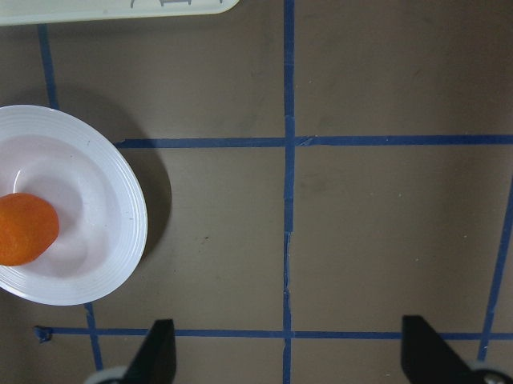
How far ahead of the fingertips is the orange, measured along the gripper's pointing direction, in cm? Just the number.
21.8
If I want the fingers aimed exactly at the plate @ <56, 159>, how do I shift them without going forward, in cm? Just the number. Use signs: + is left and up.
[22.8, 7.1]
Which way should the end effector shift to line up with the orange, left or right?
left
